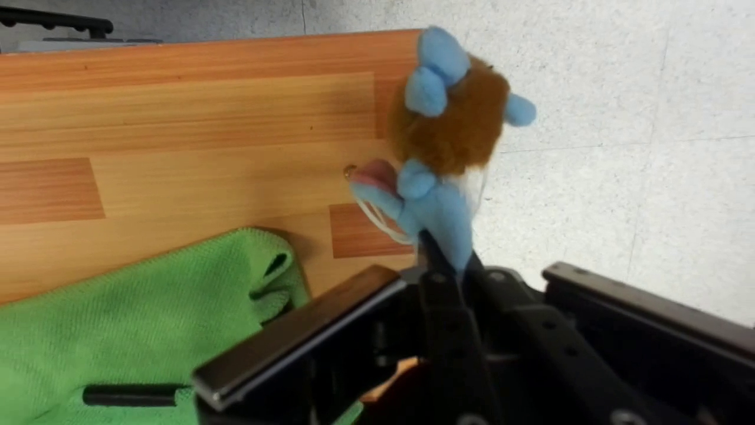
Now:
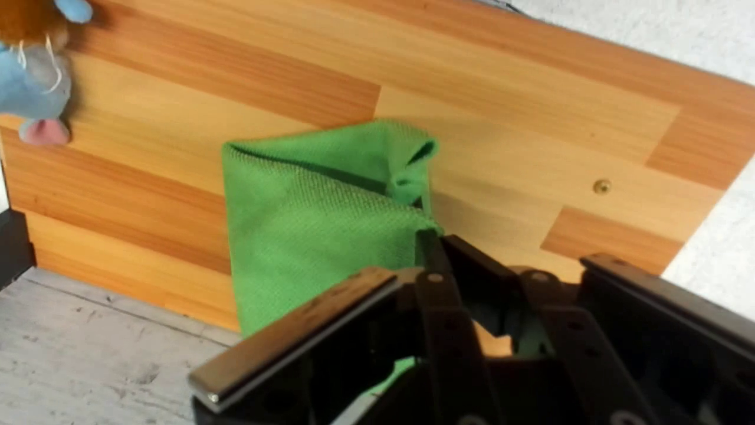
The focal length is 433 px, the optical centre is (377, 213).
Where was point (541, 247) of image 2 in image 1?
[334, 255]
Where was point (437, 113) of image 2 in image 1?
[156, 165]
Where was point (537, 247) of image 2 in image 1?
[332, 256]
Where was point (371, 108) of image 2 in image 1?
[90, 184]
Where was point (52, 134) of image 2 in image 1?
out of view
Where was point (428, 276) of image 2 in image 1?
on the gripper
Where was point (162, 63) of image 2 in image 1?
out of view
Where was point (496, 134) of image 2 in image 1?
[223, 163]
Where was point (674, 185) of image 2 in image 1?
hidden
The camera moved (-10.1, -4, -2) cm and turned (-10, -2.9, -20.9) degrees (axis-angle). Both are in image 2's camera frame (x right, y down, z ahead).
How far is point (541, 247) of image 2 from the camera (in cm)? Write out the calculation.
Same point in image 1: (334, 255)
Lens distortion: small
With the camera's turn undone = (334, 255) rotated by (10, 2.9, 20.9) degrees = (357, 167)
Shift in x = 357 - 541 = -184 px
Pixels from centre = 357 - 377 = -20 px
Depth = (focal length · move right - pixels from centre · move ahead) / shift = (433 · (-10.1) - (-20) · (-2)) / (-184) = (-4373.3 - 40) / (-184) = -4413.3 / (-184) = 24.0 cm
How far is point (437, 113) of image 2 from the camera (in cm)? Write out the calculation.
Same point in image 1: (156, 165)
Lens distortion: small
With the camera's turn undone = (156, 165) rotated by (10, 2.9, 20.9) degrees = (218, 15)
Shift in x = 218 - 437 = -219 px
Pixels from centre = 218 - 377 = -159 px
Depth = (focal length · move right - pixels from centre · move ahead) / shift = (433 · (-10.1) - (-159) · (-2)) / (-219) = (-4373.3 - 318) / (-219) = -4691.3 / (-219) = 21.4 cm
